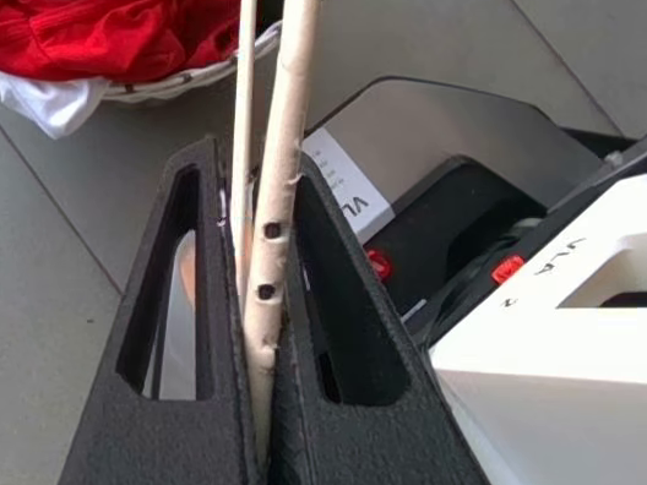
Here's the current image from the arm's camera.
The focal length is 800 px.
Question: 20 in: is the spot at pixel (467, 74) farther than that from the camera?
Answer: Yes.

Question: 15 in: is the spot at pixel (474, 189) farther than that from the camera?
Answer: Yes.

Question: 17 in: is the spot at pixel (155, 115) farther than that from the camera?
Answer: Yes.

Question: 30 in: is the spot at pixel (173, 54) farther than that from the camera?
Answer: No.

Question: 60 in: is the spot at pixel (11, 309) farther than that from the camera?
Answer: No.

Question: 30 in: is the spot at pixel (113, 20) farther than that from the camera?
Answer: No.

